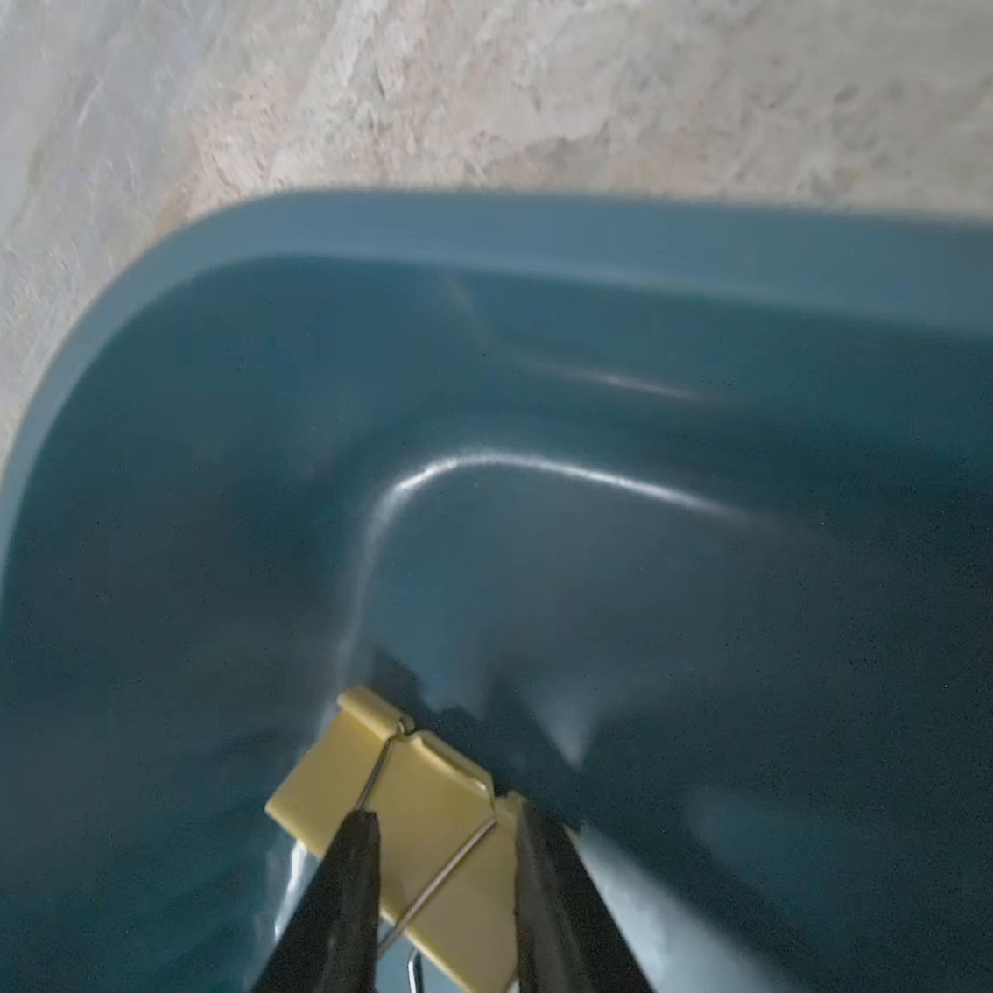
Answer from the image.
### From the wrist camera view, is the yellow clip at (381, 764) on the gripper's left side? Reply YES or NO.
YES

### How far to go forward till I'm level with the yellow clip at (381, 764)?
13 millimeters

